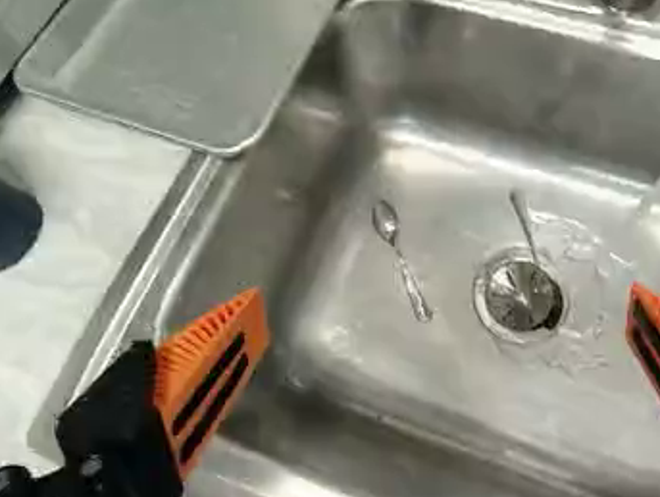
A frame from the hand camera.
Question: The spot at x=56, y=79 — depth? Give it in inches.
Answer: 18.2 inches

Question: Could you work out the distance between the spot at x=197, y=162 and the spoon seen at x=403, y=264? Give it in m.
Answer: 0.267 meters

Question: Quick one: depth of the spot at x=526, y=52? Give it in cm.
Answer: 41.3 centimeters

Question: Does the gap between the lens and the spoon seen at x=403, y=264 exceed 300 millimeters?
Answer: yep

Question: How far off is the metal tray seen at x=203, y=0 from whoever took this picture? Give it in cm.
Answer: 46.5 centimeters

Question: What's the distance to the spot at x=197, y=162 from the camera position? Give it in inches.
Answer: 16.4 inches

